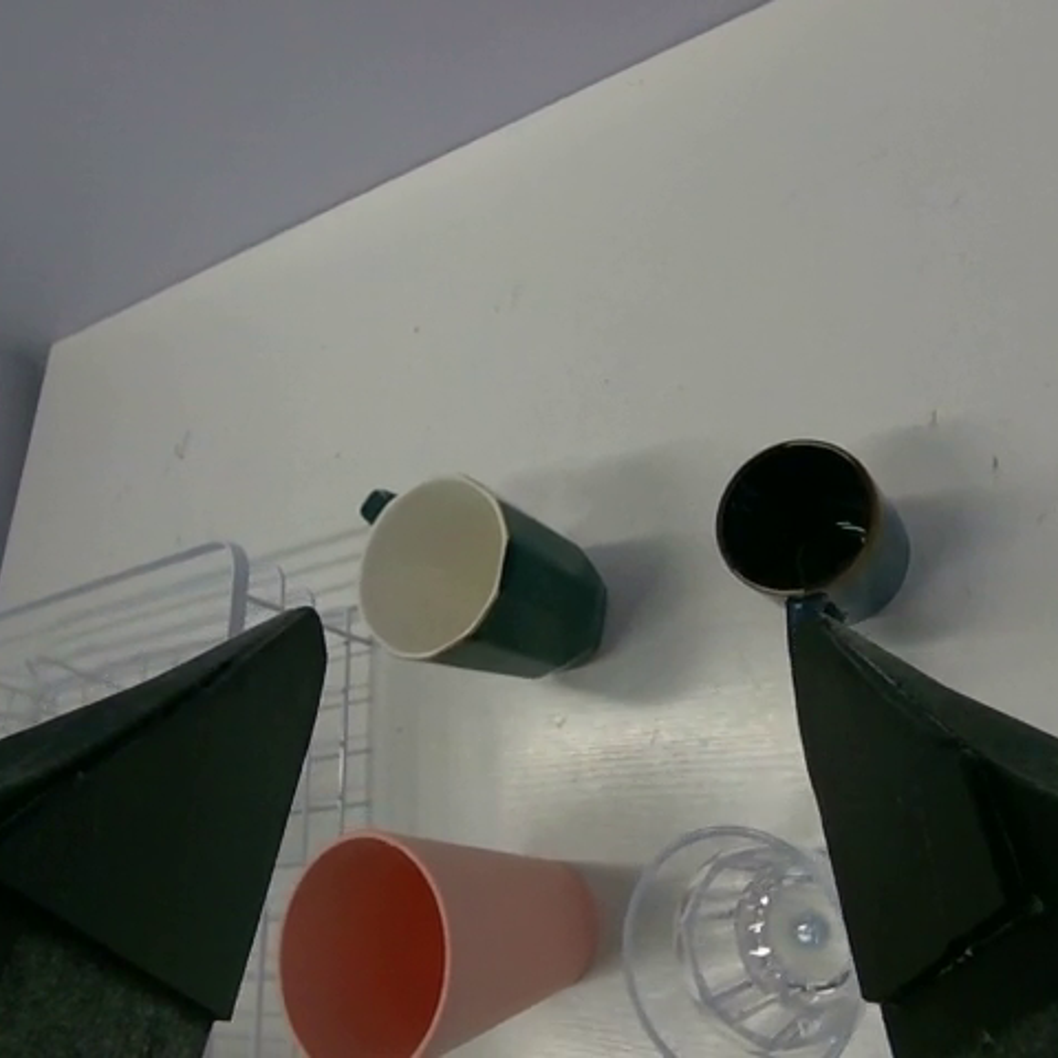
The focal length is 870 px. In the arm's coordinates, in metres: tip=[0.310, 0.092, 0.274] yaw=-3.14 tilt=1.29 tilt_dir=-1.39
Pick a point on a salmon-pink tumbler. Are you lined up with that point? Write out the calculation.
Salmon-pink tumbler: at (422, 942)
Spot straight below the gripper: (904, 761)
Error right in the image ≈ -0.198 m
Error up in the image ≈ -0.075 m
Image right, in the arm's axes = (cos(yaw), sin(yaw)) = (cos(-3.14), sin(-3.14)) = (-1.000, -0.002)
Image up, in the arm's axes = (-sin(yaw), cos(yaw)) = (0.002, -1.000)
Move = error right × image right + error up × image up = -0.198 × (-1.000, -0.002) + (-0.075) × (0.002, -1.000) = (0.198, 0.075) m
New position = tip + move = (0.310, 0.092) + (0.198, 0.075) = (0.508, 0.167) m
Length of the move = √(0.198² + 0.075²) = 0.212 m
Lined up (within 0.02 m)? 0.212 ≥ 0.02, so no
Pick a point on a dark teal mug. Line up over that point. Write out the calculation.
Dark teal mug: at (470, 585)
Spot straight below the gripper: (904, 761)
Error right in the image ≈ -0.178 m
Error up in the image ≈ 0.085 m
Image right, in the arm's axes = (cos(yaw), sin(yaw)) = (cos(-3.14), sin(-3.14)) = (-1.000, -0.002)
Image up, in the arm's axes = (-sin(yaw), cos(yaw)) = (0.002, -1.000)
Move = error right × image right + error up × image up = -0.178 × (-1.000, -0.002) + 0.085 × (0.002, -1.000) = (0.178, -0.085) m
New position = tip + move = (0.310, 0.092) + (0.178, -0.085) = (0.488, 0.007) m
Length of the move = √(0.178² + (-0.085)²) = 0.197 m
Lined up to begin with (within 0.02 m)? 0.197 ≥ 0.02, so no
